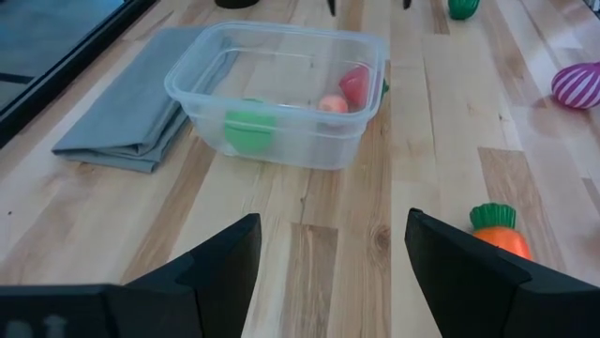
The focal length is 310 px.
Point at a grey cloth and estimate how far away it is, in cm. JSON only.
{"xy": [122, 135], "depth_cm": 29.6}
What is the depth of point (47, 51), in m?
2.09
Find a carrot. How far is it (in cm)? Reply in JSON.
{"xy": [492, 216], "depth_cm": 23.1}
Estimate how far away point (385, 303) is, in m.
0.22
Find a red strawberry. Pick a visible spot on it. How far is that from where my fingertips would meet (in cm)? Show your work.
Where the fingertips would meet: at (331, 225), depth ≈ 11.0 cm
Red strawberry: at (352, 84), depth ≈ 31.5 cm
Forward = object depth - fingertip depth = 31.5 - 11.0 = 20.5 cm
Right of the fingertips ≈ 4.2 cm
Down from the fingertips ≈ -11.1 cm
Straight-line distance = √(forward² + right² + down²) = √(20.5² + 4.2² + (-11.1)²) = 23.7 cm
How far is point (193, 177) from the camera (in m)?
0.29
